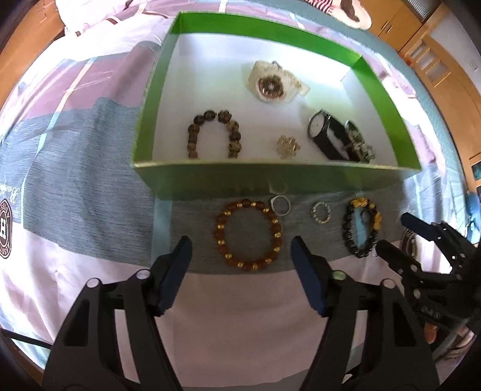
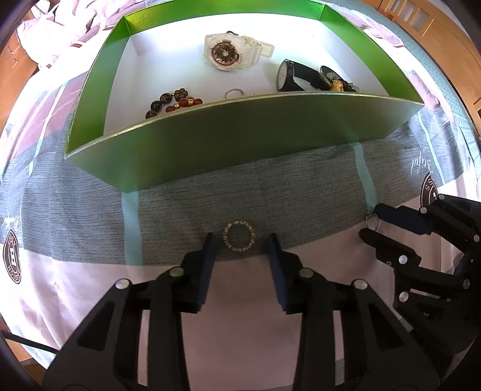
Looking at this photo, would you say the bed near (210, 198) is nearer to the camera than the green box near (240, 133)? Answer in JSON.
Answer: {"estimate": false}
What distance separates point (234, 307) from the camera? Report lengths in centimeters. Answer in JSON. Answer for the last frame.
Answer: {"estimate_cm": 11.1}
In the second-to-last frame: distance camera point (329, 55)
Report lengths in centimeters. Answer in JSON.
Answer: {"estimate_cm": 19.5}
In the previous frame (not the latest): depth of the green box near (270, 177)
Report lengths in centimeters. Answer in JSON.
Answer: {"estimate_cm": 11.2}
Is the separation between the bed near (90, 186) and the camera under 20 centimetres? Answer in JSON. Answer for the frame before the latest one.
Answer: {"estimate": true}
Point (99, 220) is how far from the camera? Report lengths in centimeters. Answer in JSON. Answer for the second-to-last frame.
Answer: {"estimate_cm": 12.2}
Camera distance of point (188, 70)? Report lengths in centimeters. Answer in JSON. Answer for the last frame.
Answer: {"estimate_cm": 16.3}
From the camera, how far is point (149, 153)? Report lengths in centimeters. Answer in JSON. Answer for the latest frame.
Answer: {"estimate_cm": 8.6}
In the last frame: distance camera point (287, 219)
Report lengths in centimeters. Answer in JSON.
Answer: {"estimate_cm": 13.0}
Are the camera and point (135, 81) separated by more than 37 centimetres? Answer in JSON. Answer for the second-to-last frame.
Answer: {"estimate": false}
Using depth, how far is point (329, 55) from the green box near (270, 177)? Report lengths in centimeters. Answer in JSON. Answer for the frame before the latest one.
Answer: {"estimate_cm": 23.9}
